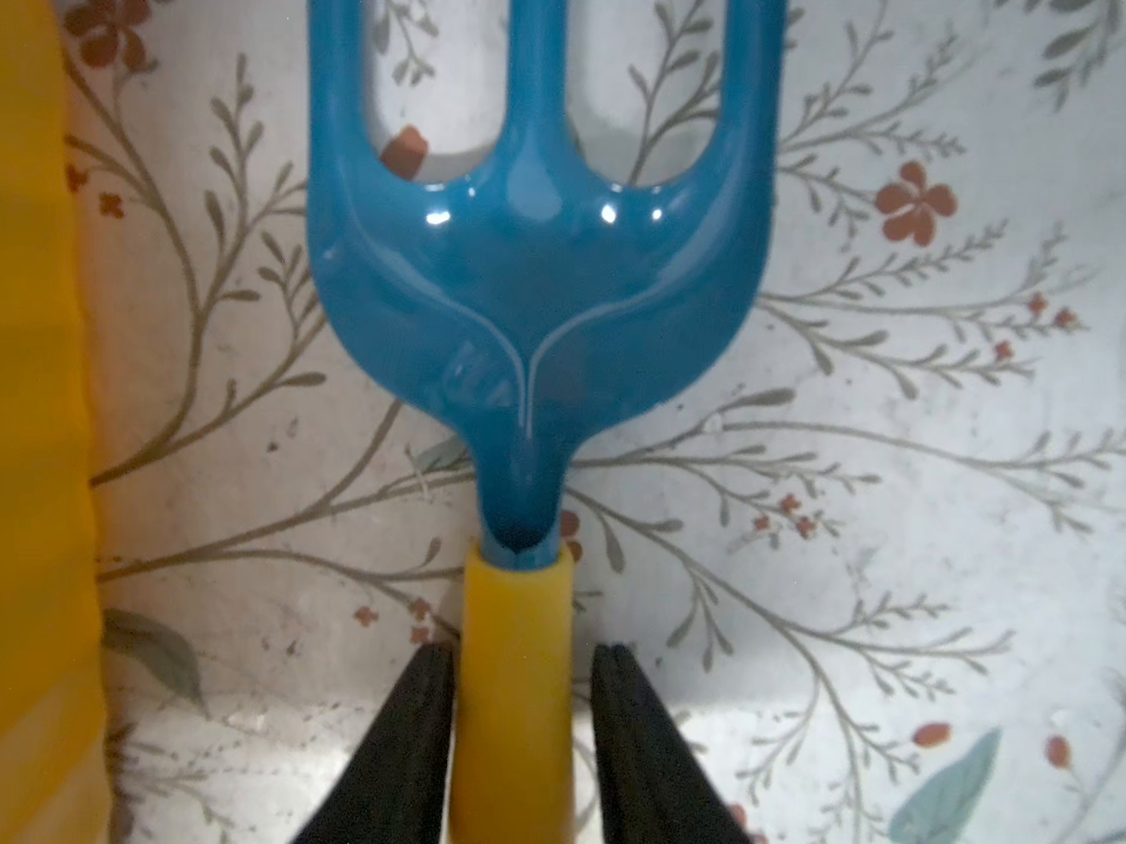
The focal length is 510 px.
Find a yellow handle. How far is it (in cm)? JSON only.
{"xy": [532, 741], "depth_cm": 8.2}
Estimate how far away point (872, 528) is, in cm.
10.3
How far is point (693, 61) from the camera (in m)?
0.089
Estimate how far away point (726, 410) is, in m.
0.098
